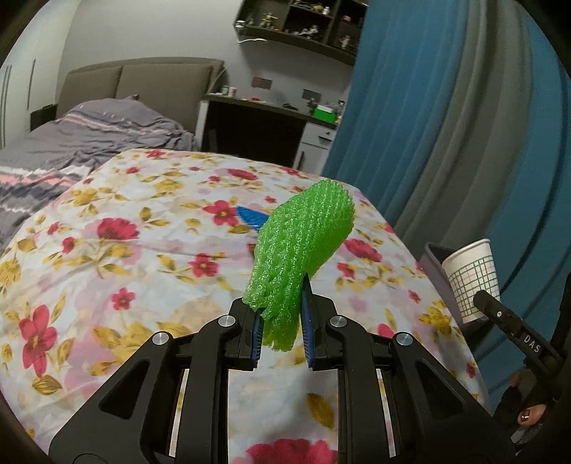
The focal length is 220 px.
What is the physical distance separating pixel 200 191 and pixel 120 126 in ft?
4.278

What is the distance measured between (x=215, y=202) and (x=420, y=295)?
42.9 centimetres

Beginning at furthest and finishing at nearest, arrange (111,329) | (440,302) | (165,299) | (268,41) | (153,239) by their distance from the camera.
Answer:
(268,41) → (440,302) → (153,239) → (165,299) → (111,329)

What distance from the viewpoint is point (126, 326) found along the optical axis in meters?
0.160

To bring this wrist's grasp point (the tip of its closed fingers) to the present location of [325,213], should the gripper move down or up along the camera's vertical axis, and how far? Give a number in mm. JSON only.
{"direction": "up", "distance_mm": 43}

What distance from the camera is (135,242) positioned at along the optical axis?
0.256m

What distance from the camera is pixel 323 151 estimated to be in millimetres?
1454

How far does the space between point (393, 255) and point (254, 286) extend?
414 mm

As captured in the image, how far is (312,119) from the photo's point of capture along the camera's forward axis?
52.42 inches

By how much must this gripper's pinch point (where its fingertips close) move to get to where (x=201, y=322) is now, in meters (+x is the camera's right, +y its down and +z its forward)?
(-0.086, 0.065, 0.069)

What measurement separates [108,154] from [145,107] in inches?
32.34

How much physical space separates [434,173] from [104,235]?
2.668 feet

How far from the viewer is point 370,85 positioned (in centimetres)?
96.6

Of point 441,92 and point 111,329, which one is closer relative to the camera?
point 111,329

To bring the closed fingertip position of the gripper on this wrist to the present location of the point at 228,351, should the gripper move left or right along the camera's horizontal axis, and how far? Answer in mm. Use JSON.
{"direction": "left", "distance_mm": 19}

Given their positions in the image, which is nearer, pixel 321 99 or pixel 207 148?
pixel 207 148

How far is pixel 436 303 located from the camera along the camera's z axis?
1.056 ft

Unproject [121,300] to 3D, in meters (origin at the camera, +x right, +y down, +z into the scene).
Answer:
(-0.178, 0.081, 0.180)

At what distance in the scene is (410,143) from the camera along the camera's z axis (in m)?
0.650

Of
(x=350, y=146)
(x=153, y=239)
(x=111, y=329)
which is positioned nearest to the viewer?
(x=111, y=329)

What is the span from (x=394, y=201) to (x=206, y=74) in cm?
161.8

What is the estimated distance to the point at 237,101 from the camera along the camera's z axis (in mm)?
1225

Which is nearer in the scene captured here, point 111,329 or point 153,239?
point 111,329

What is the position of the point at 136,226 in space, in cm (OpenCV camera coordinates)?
(-23.0, -0.1, 28.3)

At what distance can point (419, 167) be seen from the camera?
608mm

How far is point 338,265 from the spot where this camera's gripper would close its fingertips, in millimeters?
236

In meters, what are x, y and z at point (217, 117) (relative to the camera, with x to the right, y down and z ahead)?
(-0.522, -0.869, 1.498)
